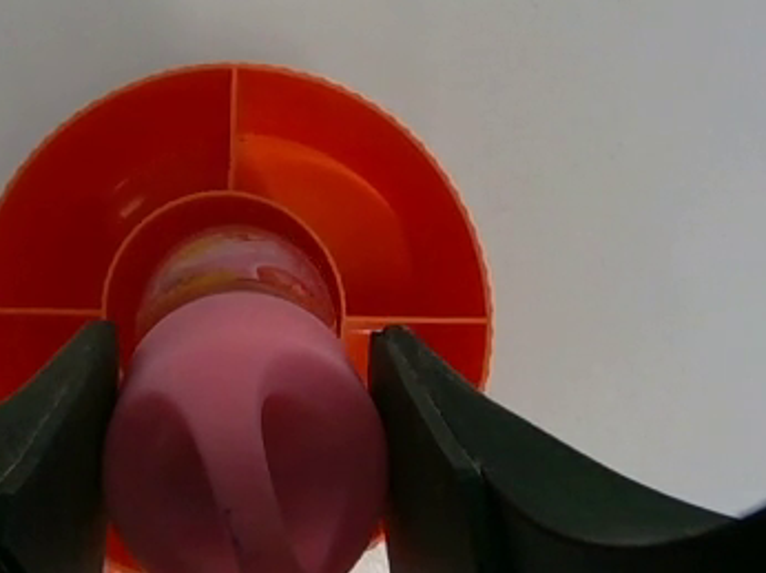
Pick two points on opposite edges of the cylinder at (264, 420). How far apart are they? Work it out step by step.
Actual span ~ 3.6 cm
Edge pixels: (114, 420), (377, 420)
Span in pixels = 377 - 114 = 263 px
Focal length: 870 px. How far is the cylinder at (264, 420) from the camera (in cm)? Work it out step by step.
Depth = focal length * actual span / span in pixels = 870 * 3.6 / 263 = 11.9 cm
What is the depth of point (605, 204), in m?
0.35
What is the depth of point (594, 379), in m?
0.34
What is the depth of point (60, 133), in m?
0.25
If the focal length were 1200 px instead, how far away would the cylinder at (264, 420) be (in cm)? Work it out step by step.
Depth = focal length * actual span / span in pixels = 1200 * 3.6 / 263 = 16.4 cm
